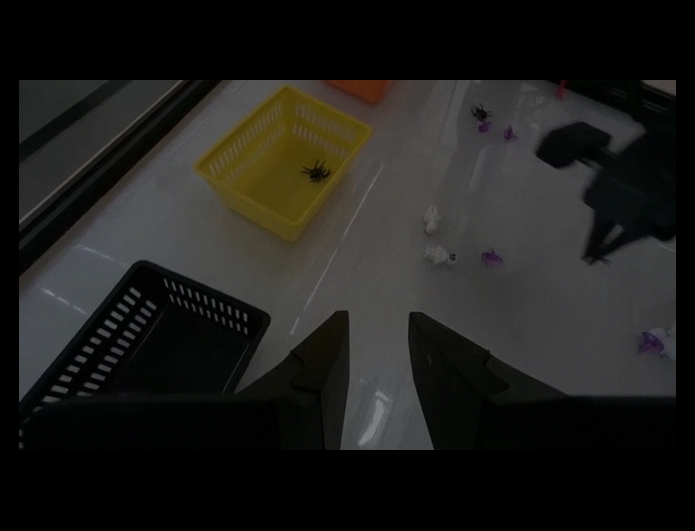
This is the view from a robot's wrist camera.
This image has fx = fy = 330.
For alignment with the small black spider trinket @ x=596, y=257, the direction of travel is right.
